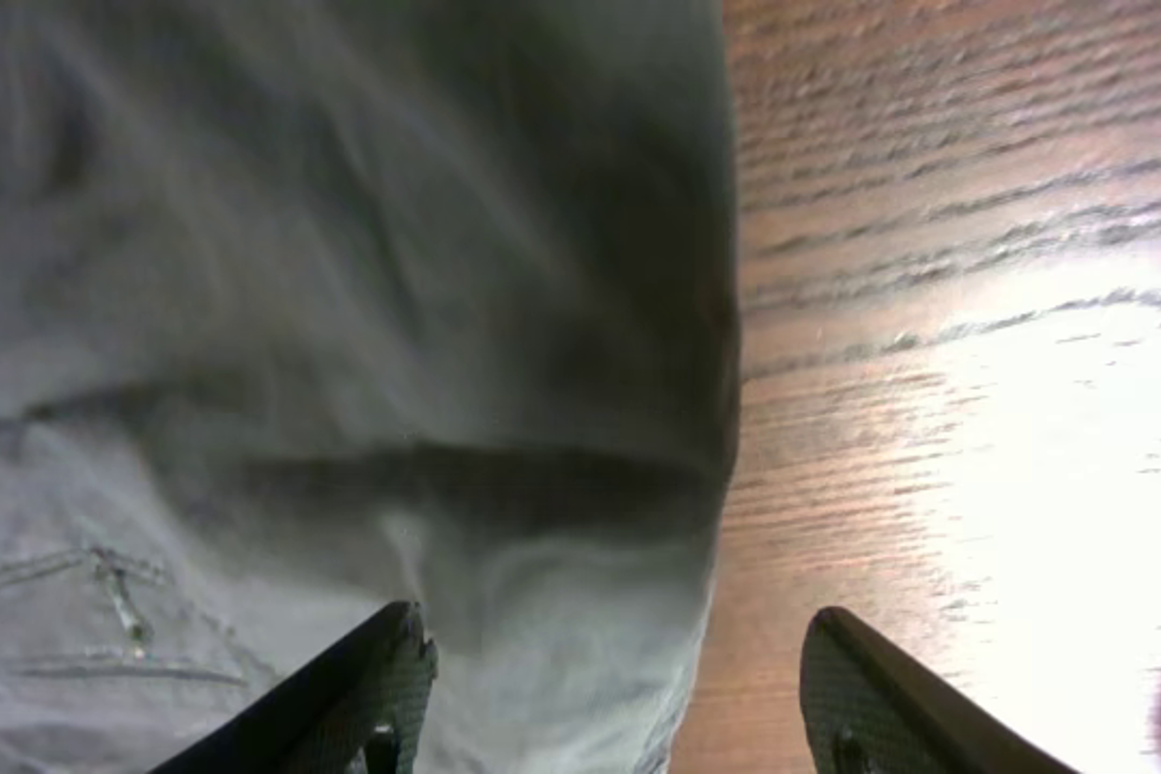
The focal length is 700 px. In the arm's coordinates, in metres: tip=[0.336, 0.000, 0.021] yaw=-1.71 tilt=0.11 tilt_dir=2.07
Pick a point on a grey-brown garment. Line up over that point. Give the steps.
Grey-brown garment: pixel (334, 342)
Spot straight below the gripper: (626, 519)
Error right in the picture ≈ -0.047 m
Error up in the picture ≈ 0.030 m
Picture right, in the arm's axes = (cos(yaw), sin(yaw)) = (cos(-1.71), sin(-1.71)) = (-0.139, -0.990)
Picture up, in the arm's axes = (-sin(yaw), cos(yaw)) = (0.990, -0.139)
Move = error right × picture right + error up × picture up = -0.047 × (-0.139, -0.990) + 0.030 × (0.990, -0.139) = (0.036, 0.042) m
New position = tip + move = (0.336, 0.000) + (0.036, 0.042) = (0.372, 0.042) m
Distance to move = √(0.036² + 0.042²) = 0.055 m
Lined up before moving (within 0.02 m)? 0.055 ≥ 0.02, so no
